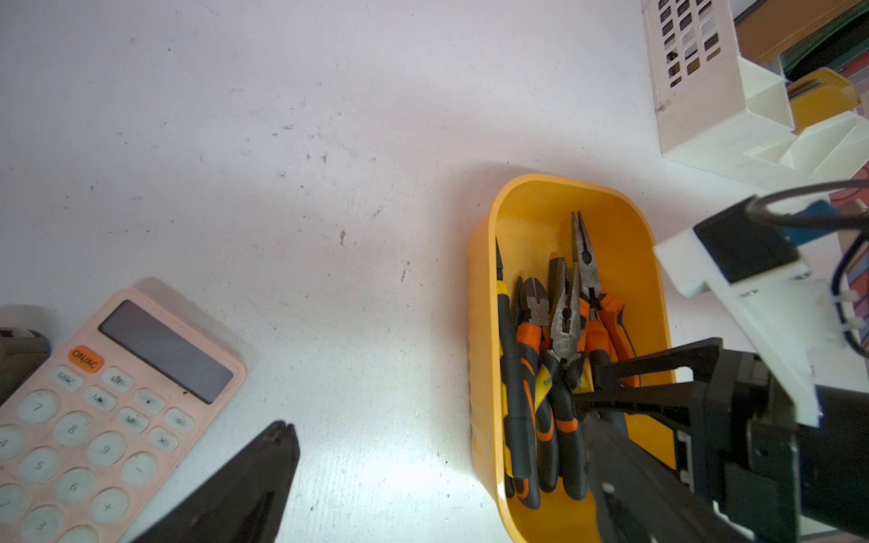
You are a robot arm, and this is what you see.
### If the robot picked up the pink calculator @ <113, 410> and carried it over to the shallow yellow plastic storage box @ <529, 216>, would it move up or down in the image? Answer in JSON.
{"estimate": "up"}

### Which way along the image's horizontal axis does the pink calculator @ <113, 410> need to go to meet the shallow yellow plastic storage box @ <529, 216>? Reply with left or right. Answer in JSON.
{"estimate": "right"}

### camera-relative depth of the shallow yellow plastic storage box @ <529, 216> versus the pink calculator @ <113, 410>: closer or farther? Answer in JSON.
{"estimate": "farther"}

